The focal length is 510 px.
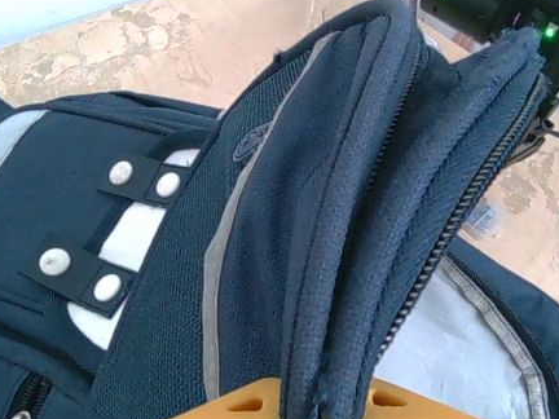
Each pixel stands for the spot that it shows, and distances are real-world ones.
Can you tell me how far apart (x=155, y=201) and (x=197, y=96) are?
10.80 inches

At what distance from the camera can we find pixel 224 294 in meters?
0.120

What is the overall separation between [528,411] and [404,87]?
9.94 inches

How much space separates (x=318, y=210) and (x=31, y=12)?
587 mm

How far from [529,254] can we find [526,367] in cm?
22.9

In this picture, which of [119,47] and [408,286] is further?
[119,47]

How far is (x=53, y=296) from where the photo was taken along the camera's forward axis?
0.254 m

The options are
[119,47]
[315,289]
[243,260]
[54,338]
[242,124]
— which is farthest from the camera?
[119,47]

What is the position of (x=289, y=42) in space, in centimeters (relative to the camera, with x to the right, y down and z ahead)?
(1.2, -19.7, 59.6)

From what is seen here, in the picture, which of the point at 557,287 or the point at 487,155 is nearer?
the point at 487,155

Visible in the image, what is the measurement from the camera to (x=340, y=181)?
0.241 ft

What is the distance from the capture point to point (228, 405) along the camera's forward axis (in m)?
0.080

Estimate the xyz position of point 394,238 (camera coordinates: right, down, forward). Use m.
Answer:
(0.016, 0.004, 0.071)

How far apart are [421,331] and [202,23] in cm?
44.2

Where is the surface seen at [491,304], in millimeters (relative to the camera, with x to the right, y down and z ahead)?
(123, 55, 286)

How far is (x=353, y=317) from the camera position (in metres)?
0.068

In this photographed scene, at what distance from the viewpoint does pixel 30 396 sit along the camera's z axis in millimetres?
248

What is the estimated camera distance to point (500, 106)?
81 millimetres

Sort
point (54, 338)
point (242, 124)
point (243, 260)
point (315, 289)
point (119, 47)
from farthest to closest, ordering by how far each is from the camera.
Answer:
point (119, 47) > point (54, 338) > point (242, 124) > point (243, 260) > point (315, 289)

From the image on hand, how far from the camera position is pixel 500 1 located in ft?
1.136

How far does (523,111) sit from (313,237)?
0.141ft

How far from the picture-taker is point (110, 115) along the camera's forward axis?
30.7 centimetres

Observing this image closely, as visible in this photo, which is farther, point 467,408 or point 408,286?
point 467,408
